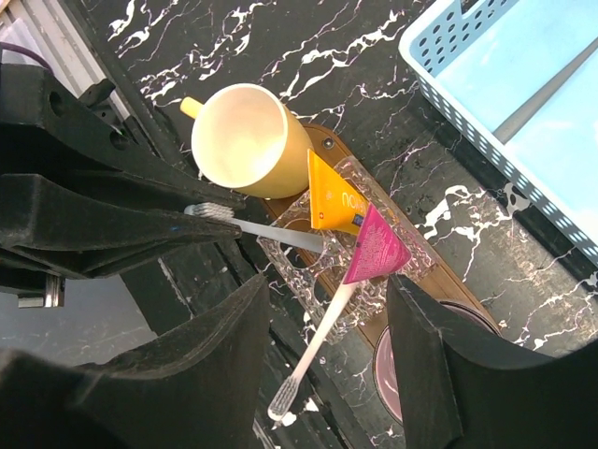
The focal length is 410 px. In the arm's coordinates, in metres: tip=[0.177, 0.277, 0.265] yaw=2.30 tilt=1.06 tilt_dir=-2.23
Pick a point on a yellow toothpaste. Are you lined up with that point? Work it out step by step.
Yellow toothpaste: pixel (337, 203)
Going straight down, the gripper lands at: (361, 282)
Error right in the image ≈ -0.018 m
Error up in the image ≈ 0.050 m
Image right, in the arm's axes = (cos(yaw), sin(yaw)) = (cos(2.30), sin(2.30)) = (-0.666, 0.746)
Image up, in the arm's axes = (-sin(yaw), cos(yaw)) = (-0.746, -0.666)
Move = error right · image right + error up · image up = -0.018 · (-0.666, 0.746) + 0.050 · (-0.746, -0.666) = (-0.025, -0.047) m
Target = tip + move = (0.177, 0.277) + (-0.025, -0.047) = (0.152, 0.230) m
Distance to move = √((-0.025)² + (-0.047)²) = 0.053 m
Lined up (within 0.02 m)? 0.053 ≥ 0.02, so no
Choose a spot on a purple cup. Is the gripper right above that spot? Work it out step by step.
Purple cup: pixel (384, 373)
Going straight down, the gripper lands at: (361, 282)
Error right in the image ≈ 0.001 m
Error up in the image ≈ -0.059 m
Image right, in the arm's axes = (cos(yaw), sin(yaw)) = (cos(2.30), sin(2.30)) = (-0.666, 0.746)
Image up, in the arm's axes = (-sin(yaw), cos(yaw)) = (-0.746, -0.666)
Move = error right · image right + error up · image up = 0.001 · (-0.666, 0.746) + (-0.059) · (-0.746, -0.666) = (0.043, 0.040) m
Target = tip + move = (0.177, 0.277) + (0.043, 0.040) = (0.220, 0.317) m
Distance to move = √(0.043² + 0.040²) = 0.059 m
Lined up (within 0.02 m)? 0.059 ≥ 0.02, so no
